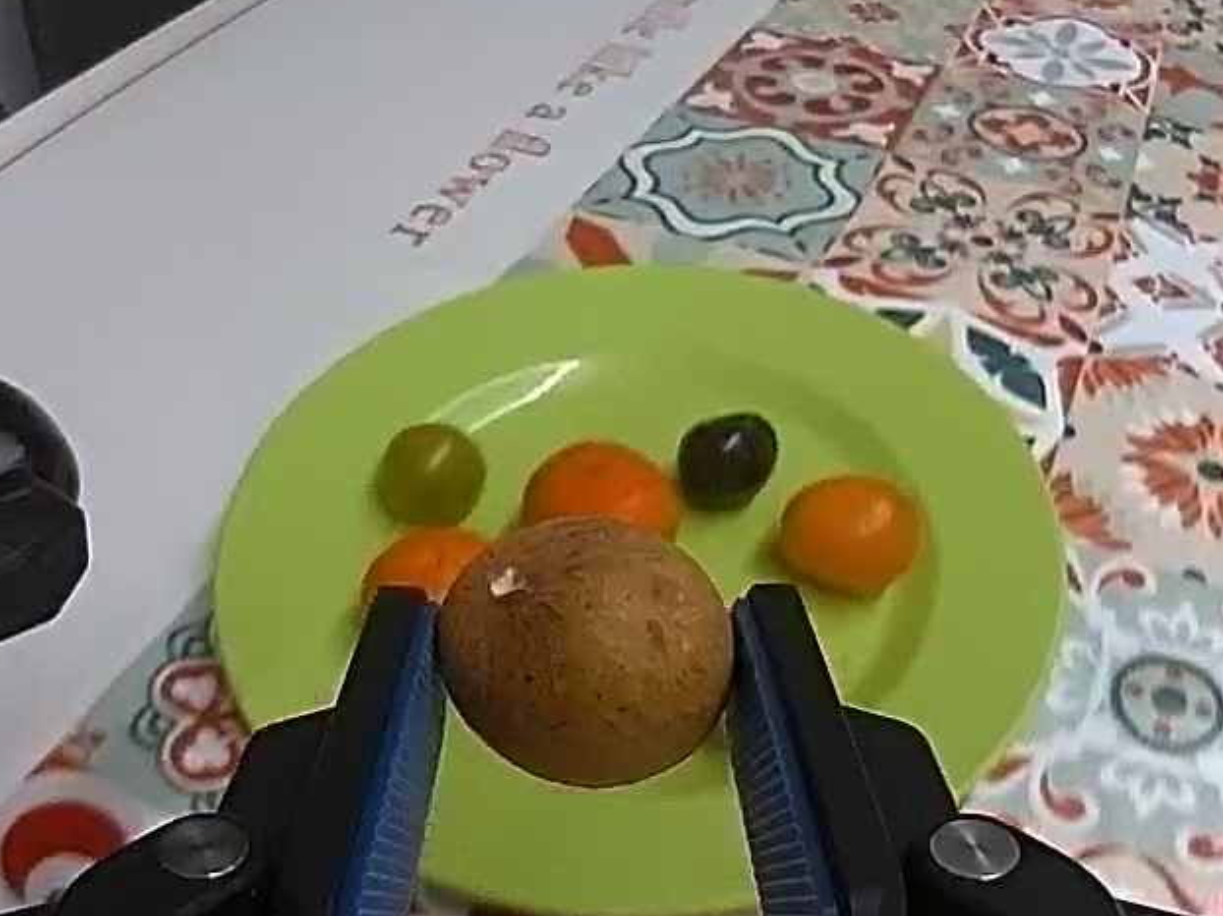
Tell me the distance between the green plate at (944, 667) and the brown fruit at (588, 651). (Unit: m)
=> around 0.198 meters
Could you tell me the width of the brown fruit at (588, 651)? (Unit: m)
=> around 0.027 meters
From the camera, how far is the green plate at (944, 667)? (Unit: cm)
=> around 27.2 centimeters
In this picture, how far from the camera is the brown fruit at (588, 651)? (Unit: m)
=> around 0.103 meters
